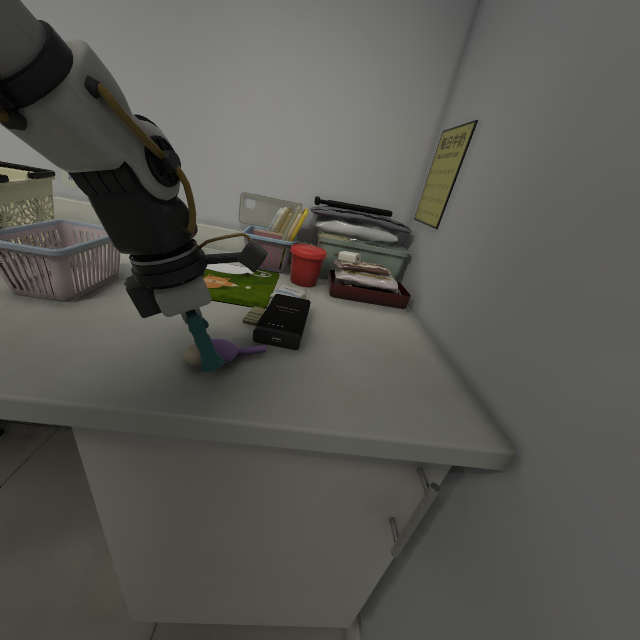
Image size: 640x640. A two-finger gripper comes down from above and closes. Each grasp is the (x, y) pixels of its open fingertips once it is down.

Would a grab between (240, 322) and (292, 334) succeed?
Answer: No

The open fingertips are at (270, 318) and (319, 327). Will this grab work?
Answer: No

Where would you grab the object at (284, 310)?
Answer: [[259, 316], [310, 326]]

